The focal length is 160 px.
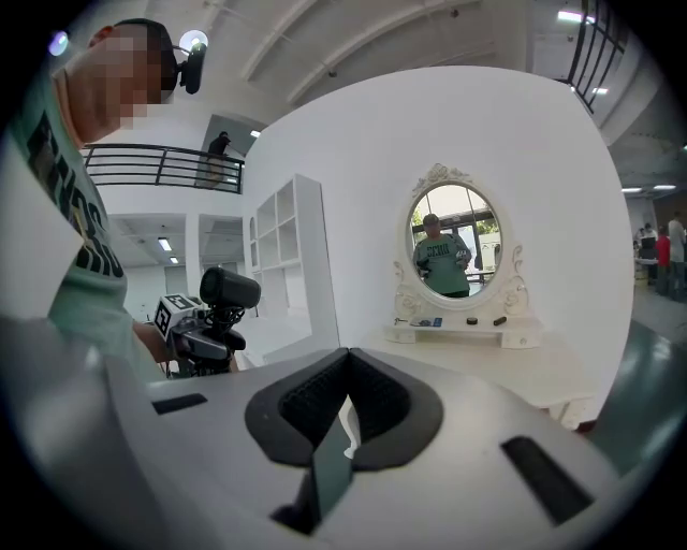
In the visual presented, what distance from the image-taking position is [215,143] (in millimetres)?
2233

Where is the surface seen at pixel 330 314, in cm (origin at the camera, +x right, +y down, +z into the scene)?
(-12.0, 32.4, 119.4)

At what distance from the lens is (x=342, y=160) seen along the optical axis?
3.451 feet

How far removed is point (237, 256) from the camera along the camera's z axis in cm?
357.6

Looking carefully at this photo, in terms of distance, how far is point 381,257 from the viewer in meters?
0.933

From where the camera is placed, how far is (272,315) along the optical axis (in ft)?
5.043

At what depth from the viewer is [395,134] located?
0.778m

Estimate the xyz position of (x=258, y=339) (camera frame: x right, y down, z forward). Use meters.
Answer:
(-0.637, 0.499, 1.041)

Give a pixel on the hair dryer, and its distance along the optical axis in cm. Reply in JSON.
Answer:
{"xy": [228, 289], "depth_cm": 25.3}

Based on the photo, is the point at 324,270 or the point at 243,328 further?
the point at 243,328

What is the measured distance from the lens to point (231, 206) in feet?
8.183

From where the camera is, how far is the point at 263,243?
146.8 centimetres

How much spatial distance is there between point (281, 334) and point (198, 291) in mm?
2005

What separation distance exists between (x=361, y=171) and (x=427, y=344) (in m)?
1.082

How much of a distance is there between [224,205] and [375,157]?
2.847 meters

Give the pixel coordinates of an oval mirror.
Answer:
(456, 237)

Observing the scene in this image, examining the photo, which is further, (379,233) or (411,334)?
(379,233)

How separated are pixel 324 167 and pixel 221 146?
3.135 metres

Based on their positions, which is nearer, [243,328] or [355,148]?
[355,148]
